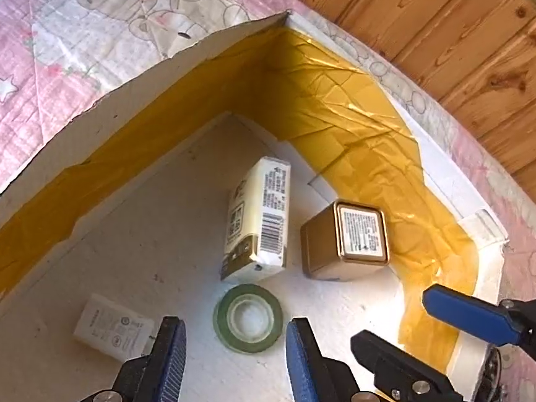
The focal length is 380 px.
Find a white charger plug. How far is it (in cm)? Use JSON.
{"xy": [112, 332], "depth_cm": 20.8}
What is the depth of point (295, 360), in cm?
10.4
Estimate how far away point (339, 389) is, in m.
0.083
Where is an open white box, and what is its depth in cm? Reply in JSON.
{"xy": [3, 216], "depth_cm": 13.7}
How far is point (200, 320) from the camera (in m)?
0.250
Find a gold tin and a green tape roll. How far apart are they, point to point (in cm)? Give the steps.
Gold tin: at (346, 241), depth ≈ 25.3 cm
Green tape roll: at (247, 316), depth ≈ 25.7 cm
Offset in the image plane ≈ 8.5 cm
Depth offset = 25.7 − 25.3 = 0.4 cm
Total distance = √(offset in the image plane² + depth offset²) = √(8.5² + 0.4²) = 8.5 cm
